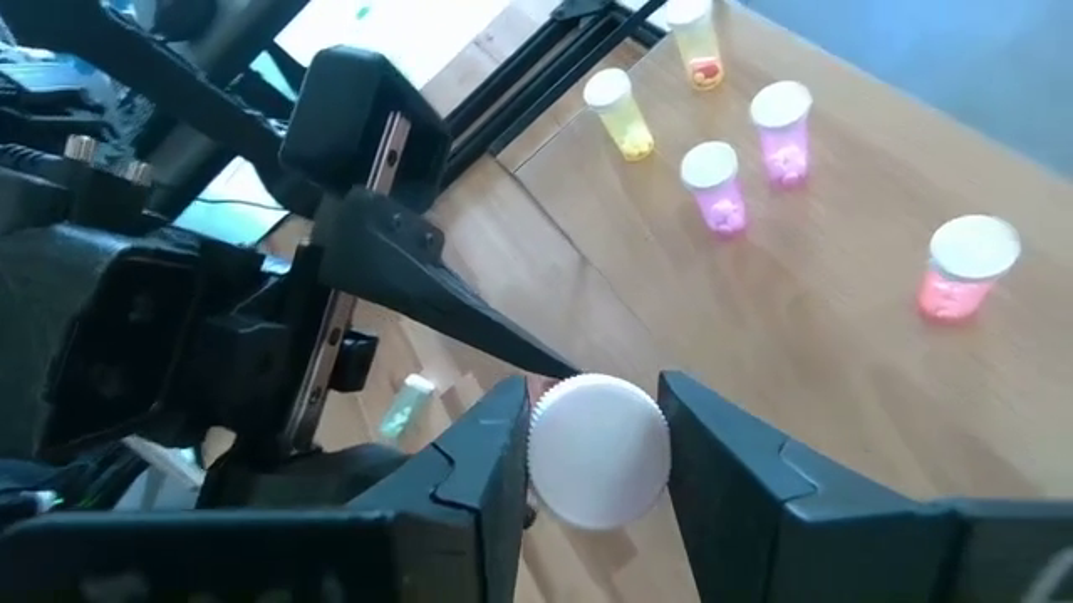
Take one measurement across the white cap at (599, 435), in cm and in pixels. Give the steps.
Real size ≈ 2.6 cm
Endpoints: (599, 376), (599, 528)
Size in the image = 528 − 376 = 152 px
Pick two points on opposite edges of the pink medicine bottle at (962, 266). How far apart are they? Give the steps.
Real size ≈ 2.9 cm
Endpoints: (931, 243), (991, 288)
Size in the image = √((991 − 931)² + (288 − 243)²) = 75 px
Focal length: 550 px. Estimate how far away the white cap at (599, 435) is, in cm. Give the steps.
Distance from the camera = focal length × real size ÷ size in the image = 550 × 2.6 ÷ 152 = 9.4 cm
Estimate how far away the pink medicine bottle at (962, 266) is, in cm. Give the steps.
Distance from the camera = focal length × real size ÷ size in the image = 550 × 2.9 ÷ 75 = 21.3 cm
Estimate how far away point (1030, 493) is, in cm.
22.2
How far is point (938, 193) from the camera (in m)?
0.28
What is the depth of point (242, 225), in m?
0.81
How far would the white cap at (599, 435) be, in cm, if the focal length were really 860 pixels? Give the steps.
Distance from the camera = focal length × real size ÷ size in the image = 860 × 2.6 ÷ 152 = 14.7 cm
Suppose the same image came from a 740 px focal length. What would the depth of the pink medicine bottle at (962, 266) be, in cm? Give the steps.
Distance from the camera = focal length × real size ÷ size in the image = 740 × 2.9 ÷ 75 = 28.6 cm
